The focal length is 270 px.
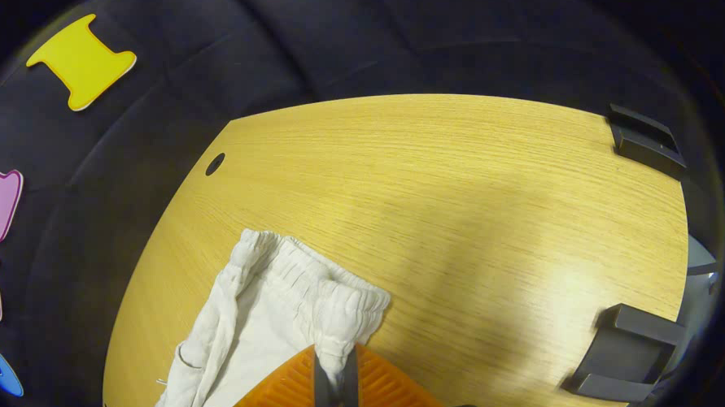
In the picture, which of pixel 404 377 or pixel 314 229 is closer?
pixel 404 377

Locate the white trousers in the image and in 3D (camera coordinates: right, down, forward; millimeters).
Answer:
[267,319], at (-65, 91, 155)

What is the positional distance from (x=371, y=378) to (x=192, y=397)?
0.186 metres

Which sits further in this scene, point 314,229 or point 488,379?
point 314,229

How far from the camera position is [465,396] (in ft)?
0.296

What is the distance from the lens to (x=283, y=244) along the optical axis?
0.185 metres

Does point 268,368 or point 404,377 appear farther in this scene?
point 268,368

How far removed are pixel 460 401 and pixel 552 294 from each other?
0.079 metres

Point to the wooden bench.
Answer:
(462,181)

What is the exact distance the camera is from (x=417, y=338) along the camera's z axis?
0.124 metres

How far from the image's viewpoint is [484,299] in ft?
0.396

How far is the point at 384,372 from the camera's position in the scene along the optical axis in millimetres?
89

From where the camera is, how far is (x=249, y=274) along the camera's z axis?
17.1 centimetres

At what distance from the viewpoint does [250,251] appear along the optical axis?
6.61 inches

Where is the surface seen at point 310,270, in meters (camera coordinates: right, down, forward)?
(-0.034, 0.051, 0.165)

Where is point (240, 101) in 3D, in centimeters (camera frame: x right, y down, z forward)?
(-29.4, -30.2, 56.0)

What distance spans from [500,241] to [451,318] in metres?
0.057

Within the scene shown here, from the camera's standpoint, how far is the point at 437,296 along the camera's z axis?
134 millimetres

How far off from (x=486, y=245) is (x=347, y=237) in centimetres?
10.1
